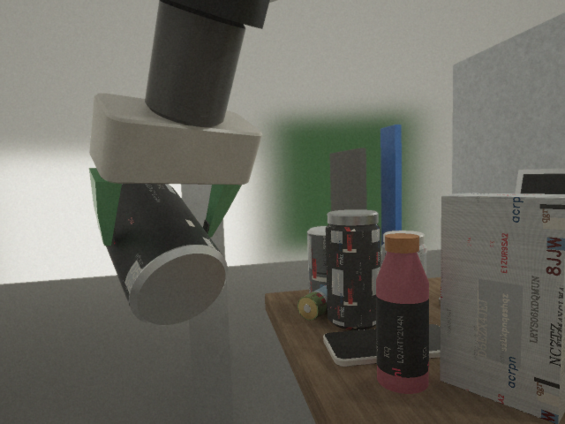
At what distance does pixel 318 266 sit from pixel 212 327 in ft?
3.893

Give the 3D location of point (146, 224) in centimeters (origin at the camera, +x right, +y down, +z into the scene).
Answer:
(-9.9, 0.9, 28.2)

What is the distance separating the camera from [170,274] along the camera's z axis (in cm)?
26.4

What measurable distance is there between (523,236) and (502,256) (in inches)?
0.91

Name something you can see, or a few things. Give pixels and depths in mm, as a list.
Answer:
- can [164,256]: 257 mm
- bottle [403,317]: 336 mm
- battery [313,304]: 513 mm
- jar [352,268]: 470 mm

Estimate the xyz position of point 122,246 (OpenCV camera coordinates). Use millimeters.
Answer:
(-116, 25, 280)

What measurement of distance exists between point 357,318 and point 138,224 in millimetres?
302

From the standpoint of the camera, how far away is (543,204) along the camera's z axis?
11.35 inches

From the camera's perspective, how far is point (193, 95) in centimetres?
23.8

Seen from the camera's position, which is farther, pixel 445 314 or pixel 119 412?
pixel 119 412

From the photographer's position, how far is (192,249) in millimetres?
266

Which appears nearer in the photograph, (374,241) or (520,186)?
(374,241)

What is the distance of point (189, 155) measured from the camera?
25.8 cm

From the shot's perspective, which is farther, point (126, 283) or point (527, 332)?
point (527, 332)

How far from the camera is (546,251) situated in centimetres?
28.9

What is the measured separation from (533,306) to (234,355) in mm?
2380

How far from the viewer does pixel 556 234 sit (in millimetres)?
284

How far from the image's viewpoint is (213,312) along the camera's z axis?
163.0cm
